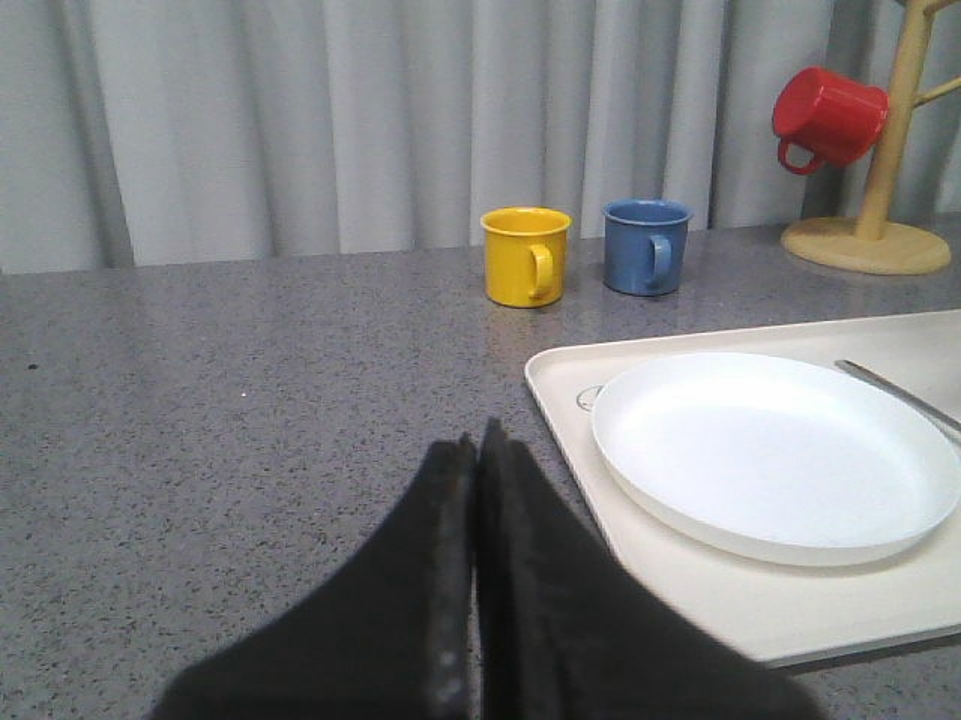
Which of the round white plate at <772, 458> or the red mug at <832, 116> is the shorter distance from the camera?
the round white plate
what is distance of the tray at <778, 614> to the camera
31.6 centimeters
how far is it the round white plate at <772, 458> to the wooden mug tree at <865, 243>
41.5 centimeters
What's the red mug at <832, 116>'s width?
9.7 centimeters
